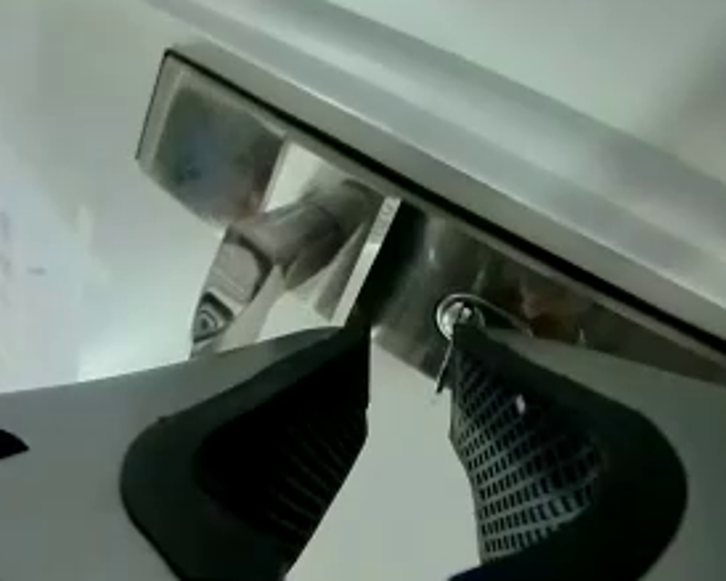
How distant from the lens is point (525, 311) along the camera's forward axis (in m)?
0.143

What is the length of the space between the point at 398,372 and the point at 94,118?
0.236 m

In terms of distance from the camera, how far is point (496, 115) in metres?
0.099

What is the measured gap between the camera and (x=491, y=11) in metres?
0.082

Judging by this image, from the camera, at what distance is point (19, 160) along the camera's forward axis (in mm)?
275

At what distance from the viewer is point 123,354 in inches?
10.95

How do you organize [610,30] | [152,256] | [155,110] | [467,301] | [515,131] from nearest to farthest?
1. [610,30]
2. [515,131]
3. [467,301]
4. [155,110]
5. [152,256]

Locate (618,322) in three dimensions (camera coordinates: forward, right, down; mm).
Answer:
(134, 90, 17)

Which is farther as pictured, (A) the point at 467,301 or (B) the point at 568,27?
(A) the point at 467,301

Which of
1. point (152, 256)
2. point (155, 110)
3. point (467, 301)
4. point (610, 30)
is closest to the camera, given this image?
point (610, 30)

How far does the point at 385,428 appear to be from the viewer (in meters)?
0.204

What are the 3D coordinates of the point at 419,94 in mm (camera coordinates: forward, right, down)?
(105, 16, -55)

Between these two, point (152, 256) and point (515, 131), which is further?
point (152, 256)

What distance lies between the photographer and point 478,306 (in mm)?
148

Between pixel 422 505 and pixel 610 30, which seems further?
pixel 422 505

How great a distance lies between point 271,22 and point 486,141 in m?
0.084

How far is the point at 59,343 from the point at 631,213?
1.334ft

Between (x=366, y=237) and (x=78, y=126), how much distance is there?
0.224 metres

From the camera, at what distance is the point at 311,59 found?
0.115m

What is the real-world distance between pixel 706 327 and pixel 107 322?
0.338m

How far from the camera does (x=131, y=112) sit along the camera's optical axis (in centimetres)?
19.9

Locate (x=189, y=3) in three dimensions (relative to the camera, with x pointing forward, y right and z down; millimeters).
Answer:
(125, -74, -108)

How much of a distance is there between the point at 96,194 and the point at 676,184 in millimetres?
304
